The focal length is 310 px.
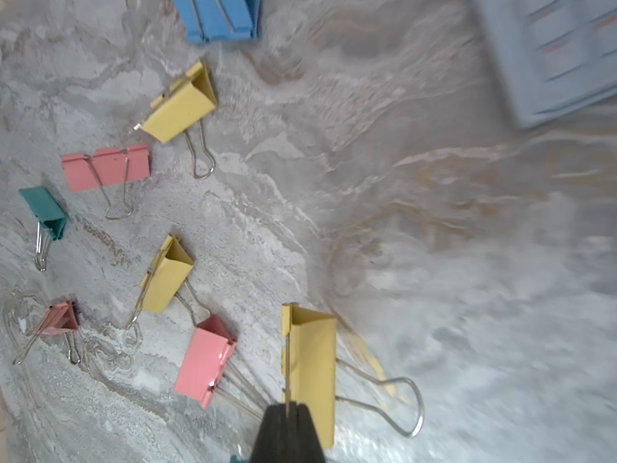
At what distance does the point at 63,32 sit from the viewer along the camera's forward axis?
0.268 m

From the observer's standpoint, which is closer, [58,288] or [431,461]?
[431,461]

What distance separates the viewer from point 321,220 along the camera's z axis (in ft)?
0.541

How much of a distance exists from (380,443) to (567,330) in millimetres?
96

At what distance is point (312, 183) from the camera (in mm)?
166

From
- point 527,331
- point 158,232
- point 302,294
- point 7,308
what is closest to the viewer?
point 527,331

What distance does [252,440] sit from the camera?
197mm

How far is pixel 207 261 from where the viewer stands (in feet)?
0.671

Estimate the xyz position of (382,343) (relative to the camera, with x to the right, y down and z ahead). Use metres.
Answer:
(0.036, 0.052, 0.154)

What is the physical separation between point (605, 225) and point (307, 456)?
12.4cm

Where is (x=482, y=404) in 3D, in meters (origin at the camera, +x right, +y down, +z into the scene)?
(0.074, 0.069, 0.136)

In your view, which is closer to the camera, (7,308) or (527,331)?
(527,331)

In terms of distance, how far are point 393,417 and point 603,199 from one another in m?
0.120

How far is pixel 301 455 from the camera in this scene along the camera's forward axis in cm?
6.7

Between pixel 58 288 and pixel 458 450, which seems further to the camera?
pixel 58 288

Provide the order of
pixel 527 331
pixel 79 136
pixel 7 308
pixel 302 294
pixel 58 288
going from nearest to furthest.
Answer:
pixel 527 331
pixel 302 294
pixel 79 136
pixel 58 288
pixel 7 308

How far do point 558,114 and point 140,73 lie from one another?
24.6 centimetres

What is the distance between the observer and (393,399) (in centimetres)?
15.3

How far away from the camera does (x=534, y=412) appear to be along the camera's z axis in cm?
12.8

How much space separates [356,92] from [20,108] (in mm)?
374

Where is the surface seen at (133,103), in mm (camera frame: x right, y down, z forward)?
(-132, -90, 229)

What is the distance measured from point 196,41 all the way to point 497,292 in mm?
204

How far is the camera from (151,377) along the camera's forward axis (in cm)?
24.2
